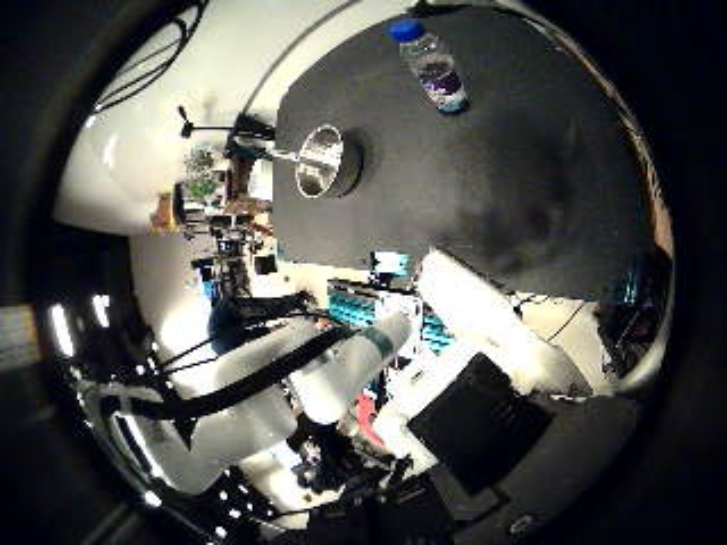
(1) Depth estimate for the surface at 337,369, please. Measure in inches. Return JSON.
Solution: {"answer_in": 10.2}
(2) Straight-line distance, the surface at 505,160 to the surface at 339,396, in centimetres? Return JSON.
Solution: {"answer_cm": 46.9}
